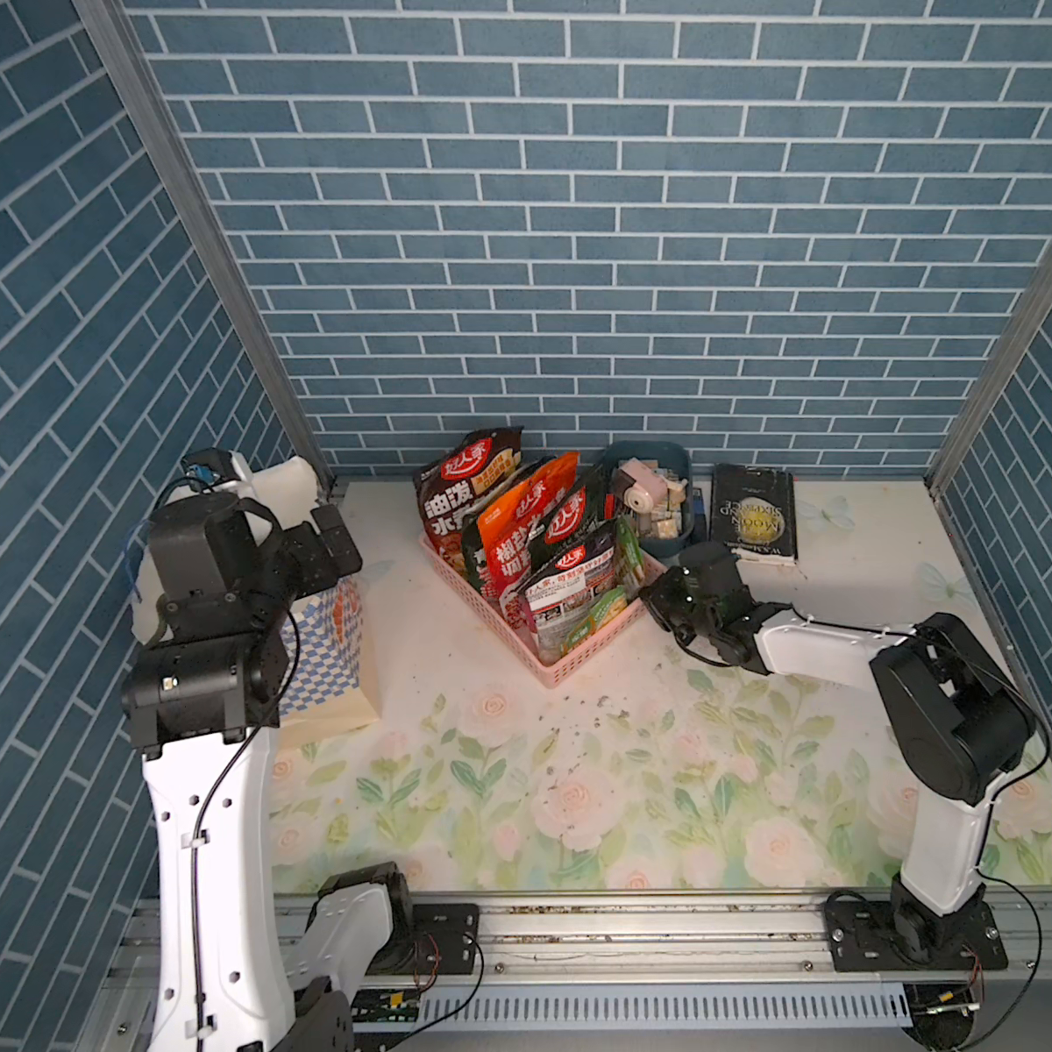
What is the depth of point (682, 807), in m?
0.856
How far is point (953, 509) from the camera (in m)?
1.251
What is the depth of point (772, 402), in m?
1.140
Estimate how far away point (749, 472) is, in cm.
123.1
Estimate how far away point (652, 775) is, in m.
0.880
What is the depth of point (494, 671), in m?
0.985
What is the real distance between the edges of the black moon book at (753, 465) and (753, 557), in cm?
21.0
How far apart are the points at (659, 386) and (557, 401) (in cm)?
18.3
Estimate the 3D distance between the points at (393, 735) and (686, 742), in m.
0.417
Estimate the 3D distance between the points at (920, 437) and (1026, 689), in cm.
47.3
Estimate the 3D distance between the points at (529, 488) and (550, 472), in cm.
4.5
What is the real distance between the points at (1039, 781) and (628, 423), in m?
0.829
